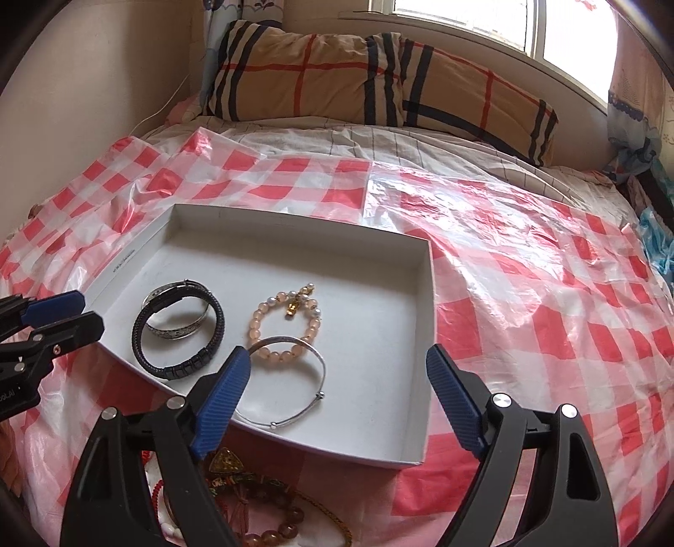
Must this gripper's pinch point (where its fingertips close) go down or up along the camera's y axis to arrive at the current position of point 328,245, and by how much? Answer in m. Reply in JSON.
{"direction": "up", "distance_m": 0.071}

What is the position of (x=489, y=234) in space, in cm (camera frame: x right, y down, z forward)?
(21.2, -6.7, 31.5)

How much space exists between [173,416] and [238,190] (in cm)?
37.3

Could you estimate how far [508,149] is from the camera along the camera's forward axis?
609mm

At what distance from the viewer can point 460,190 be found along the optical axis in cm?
39.7

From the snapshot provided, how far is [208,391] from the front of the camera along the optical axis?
0.08 meters

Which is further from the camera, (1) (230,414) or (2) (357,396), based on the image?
(2) (357,396)

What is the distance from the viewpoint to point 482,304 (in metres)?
0.19

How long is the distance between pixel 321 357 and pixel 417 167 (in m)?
0.46

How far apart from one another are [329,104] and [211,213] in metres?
0.58

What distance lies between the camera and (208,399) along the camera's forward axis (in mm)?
73

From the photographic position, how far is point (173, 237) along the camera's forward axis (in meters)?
0.26

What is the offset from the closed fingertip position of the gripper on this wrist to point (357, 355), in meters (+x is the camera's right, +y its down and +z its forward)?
(0.012, 0.016, 0.049)

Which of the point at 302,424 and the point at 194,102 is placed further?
the point at 194,102

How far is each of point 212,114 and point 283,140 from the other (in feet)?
1.29

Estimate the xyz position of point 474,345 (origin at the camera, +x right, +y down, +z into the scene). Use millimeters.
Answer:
(100, 47, 168)

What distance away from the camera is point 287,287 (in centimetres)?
21.9

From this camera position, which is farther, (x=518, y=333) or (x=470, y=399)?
(x=518, y=333)

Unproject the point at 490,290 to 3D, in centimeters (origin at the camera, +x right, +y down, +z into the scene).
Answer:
(13.6, 0.8, 20.3)

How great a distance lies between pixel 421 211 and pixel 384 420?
0.930 ft

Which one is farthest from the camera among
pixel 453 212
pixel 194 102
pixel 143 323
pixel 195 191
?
pixel 194 102

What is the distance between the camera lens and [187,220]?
0.27 metres

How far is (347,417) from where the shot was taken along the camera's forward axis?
0.15 m

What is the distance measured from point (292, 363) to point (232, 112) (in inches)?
32.84

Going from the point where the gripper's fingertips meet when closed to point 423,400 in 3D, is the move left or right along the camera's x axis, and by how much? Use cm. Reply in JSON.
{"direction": "right", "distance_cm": 4.7}

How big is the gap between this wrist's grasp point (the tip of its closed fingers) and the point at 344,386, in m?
0.05

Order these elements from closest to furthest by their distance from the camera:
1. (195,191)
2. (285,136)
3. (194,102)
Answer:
(195,191) → (285,136) → (194,102)
